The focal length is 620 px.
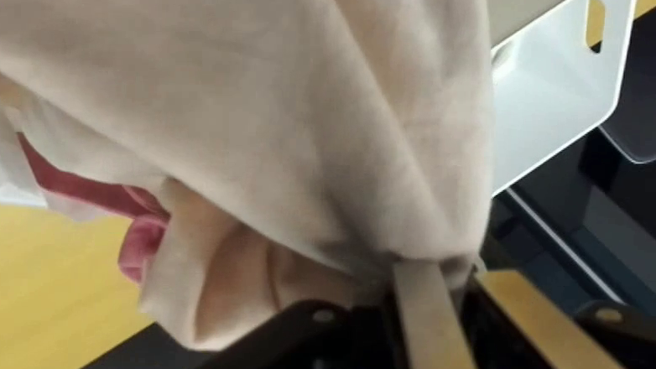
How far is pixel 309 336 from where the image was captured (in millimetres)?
109

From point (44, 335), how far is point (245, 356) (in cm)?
82.5

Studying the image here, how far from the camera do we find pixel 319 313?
0.119m

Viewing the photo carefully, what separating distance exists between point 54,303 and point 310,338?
775 mm

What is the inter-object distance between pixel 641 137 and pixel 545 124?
35.4 cm

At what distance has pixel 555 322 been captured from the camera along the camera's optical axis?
107mm

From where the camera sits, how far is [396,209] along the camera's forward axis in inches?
5.44

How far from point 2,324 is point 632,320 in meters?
0.821

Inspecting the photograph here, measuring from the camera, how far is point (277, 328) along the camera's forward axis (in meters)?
0.112

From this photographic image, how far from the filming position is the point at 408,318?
10.9 cm

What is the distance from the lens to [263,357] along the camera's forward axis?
10.3 cm

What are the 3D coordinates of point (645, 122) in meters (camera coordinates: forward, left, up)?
(1.034, -0.525, 0.102)

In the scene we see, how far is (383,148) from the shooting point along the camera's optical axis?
0.138 meters

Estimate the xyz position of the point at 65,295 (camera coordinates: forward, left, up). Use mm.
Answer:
(789, 341, -144)

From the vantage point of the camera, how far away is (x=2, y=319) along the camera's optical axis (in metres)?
0.764

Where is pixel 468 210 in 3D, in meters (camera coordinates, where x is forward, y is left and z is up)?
(0.143, -0.032, -0.006)
